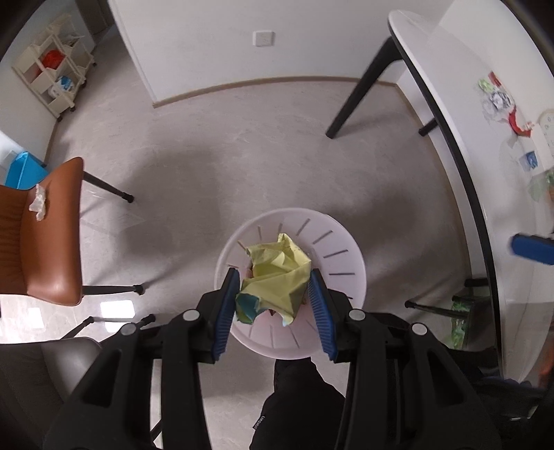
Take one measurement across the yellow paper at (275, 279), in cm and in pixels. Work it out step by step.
Actual size ≈ 3.0 cm
Edges: (253, 275), (306, 286)
Apparent size = √((306 - 253)² + (286 - 275)²) = 54 px
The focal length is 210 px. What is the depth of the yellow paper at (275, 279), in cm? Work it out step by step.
Depth = focal length · actual size / apparent size = 210 · 3.0 / 54 = 11.7 cm
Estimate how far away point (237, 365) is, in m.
0.756
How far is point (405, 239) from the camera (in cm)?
92.6
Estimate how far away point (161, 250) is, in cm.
81.8
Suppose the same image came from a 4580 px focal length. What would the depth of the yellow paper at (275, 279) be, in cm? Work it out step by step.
Depth = focal length · actual size / apparent size = 4580 · 3.0 / 54 = 254.4 cm
